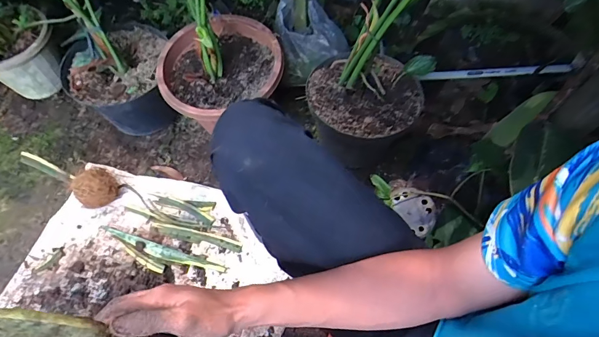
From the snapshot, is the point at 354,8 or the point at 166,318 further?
the point at 354,8

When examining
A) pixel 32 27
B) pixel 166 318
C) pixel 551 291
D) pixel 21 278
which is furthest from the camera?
pixel 32 27

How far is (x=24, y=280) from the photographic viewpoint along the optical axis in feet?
2.709

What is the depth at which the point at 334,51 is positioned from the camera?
102.9 centimetres

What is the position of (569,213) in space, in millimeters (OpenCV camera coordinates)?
(204, 34, 277)

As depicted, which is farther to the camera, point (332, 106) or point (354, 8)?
point (354, 8)

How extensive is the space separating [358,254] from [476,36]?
1.071 m

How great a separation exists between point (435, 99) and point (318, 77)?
43.3 centimetres

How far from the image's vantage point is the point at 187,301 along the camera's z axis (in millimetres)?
342

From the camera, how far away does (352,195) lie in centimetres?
42.9

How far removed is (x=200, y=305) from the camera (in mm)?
343

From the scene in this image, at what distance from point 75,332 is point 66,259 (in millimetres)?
670

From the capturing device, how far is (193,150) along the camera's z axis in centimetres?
103.3

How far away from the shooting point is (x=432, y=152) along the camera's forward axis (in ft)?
3.253

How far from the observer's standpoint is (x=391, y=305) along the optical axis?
40.7 centimetres

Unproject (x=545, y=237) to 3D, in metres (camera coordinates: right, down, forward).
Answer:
(0.196, 0.055, 0.292)

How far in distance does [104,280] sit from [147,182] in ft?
0.848

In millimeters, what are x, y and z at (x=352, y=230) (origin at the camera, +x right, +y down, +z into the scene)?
(62, 73, 430)

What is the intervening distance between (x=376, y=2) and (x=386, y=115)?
24.8 centimetres

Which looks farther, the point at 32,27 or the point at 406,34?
the point at 406,34

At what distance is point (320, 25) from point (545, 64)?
645mm

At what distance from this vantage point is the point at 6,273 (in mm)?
838

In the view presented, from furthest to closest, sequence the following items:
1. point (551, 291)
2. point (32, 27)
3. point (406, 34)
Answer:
point (406, 34) → point (32, 27) → point (551, 291)
